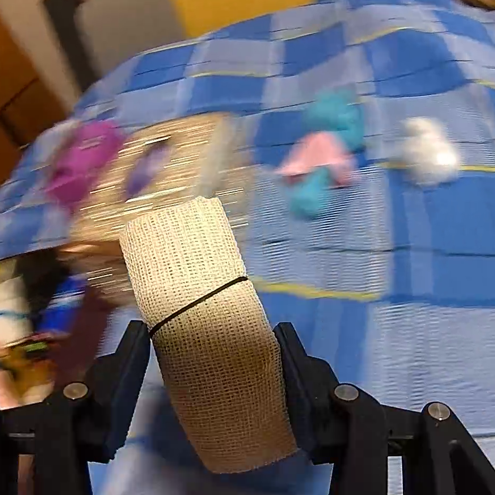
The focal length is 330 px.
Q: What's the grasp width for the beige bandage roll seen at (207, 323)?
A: 4.2 cm.
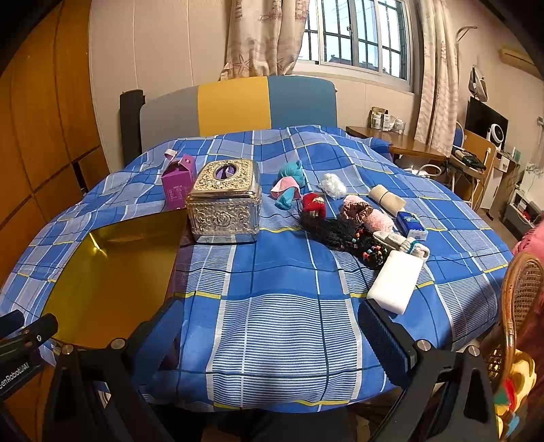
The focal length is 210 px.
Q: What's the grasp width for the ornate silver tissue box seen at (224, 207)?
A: 11.8 cm.
